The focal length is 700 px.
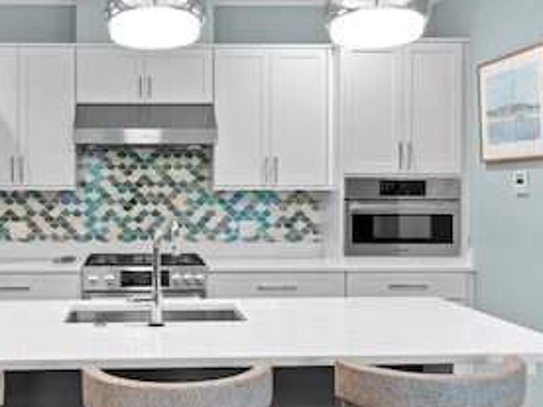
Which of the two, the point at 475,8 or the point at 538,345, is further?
the point at 475,8

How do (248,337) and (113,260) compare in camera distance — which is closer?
(248,337)

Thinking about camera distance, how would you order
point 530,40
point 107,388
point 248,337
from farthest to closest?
1. point 530,40
2. point 248,337
3. point 107,388

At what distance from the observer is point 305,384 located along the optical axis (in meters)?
2.25

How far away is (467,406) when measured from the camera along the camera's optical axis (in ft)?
5.94

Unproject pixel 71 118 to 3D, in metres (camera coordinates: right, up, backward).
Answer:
(-1.24, 0.53, -4.20)

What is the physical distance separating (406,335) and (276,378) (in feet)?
1.36

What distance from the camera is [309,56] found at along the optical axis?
4.50 metres

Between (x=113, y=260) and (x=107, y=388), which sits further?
(x=113, y=260)

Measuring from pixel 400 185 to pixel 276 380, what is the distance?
2598 millimetres

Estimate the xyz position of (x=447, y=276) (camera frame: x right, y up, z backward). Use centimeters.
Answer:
(103, -44, -444)

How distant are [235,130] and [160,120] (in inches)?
19.0

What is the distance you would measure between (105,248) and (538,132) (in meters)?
2.63

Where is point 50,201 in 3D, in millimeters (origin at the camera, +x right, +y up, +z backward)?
(-1475, 13, -4480)

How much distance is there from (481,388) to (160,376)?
90 centimetres

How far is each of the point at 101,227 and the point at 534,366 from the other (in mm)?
2632

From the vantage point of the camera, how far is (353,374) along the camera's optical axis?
1852 mm

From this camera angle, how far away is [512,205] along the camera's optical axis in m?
4.04

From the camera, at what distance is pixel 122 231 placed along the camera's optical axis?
15.1 feet

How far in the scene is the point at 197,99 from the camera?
4362mm

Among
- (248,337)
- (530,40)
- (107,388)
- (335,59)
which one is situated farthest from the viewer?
(335,59)

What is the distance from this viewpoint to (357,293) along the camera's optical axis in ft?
14.2

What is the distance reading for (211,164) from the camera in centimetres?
460
